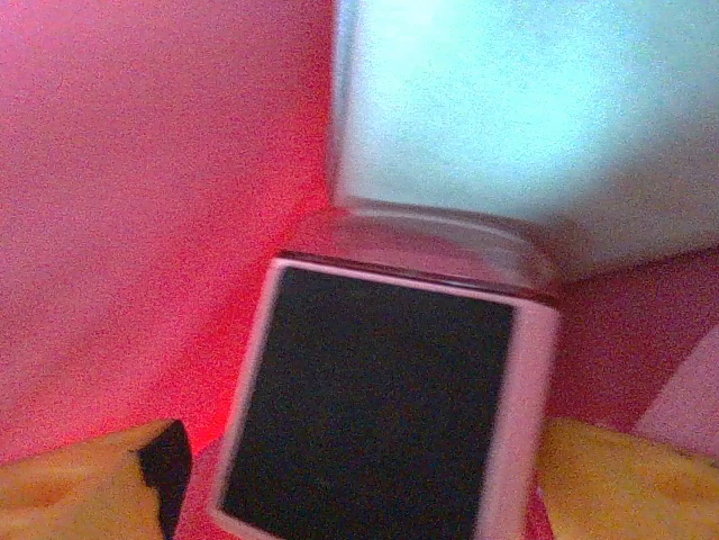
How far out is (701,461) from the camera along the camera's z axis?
0.070 meters

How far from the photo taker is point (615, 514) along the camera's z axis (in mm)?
66

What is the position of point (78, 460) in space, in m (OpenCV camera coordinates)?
(-0.047, 0.032, 0.072)

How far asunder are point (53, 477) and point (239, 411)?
0.034m

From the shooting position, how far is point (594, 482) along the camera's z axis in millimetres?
72

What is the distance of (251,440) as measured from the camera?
0.304ft

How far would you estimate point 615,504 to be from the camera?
6.6 centimetres

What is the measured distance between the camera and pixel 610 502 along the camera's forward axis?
0.068 m

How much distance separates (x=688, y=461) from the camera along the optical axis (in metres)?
0.070

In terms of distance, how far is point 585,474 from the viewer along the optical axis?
0.244ft

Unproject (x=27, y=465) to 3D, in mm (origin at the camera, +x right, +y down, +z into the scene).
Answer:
(-55, 32, 71)

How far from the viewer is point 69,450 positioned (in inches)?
2.99

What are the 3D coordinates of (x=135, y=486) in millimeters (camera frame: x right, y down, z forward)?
(-38, 37, 73)
